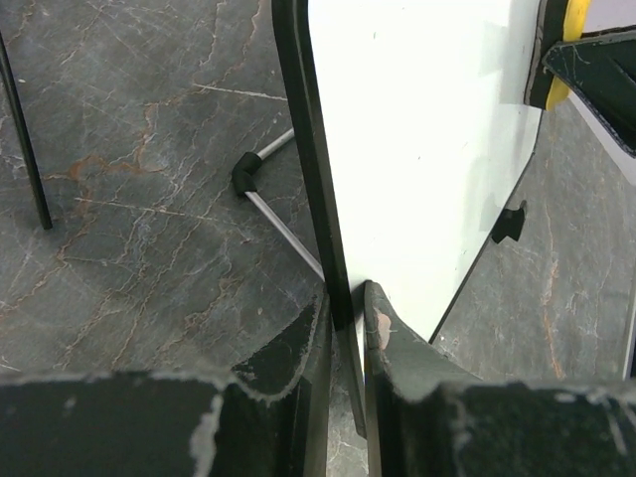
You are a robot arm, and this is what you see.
Only counting the approach direction, the whiteboard at (x=423, y=62) is forward of the fingertip plane by 5 cm.
Aligning the TCP with the whiteboard at (x=423, y=62) requires a shift to the right.
